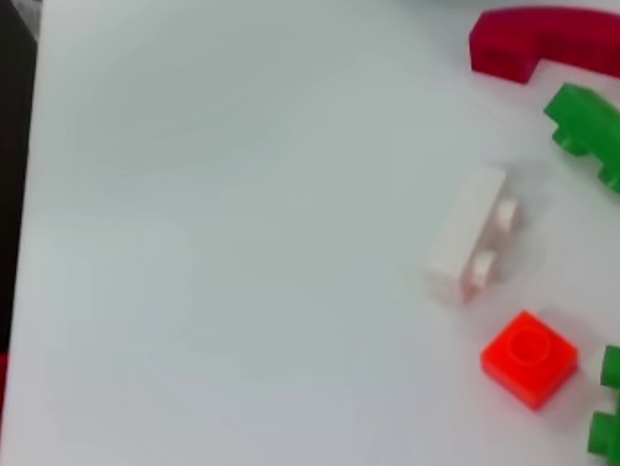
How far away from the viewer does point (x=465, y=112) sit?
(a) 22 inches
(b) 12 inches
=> b
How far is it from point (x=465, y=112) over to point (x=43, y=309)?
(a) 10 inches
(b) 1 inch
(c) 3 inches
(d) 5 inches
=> d
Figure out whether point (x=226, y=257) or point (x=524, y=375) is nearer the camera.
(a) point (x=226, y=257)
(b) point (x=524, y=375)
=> b
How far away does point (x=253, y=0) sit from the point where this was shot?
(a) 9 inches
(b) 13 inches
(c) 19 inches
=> b
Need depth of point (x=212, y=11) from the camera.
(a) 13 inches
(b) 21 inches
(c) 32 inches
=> a
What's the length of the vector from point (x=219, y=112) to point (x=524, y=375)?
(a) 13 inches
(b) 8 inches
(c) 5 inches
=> c
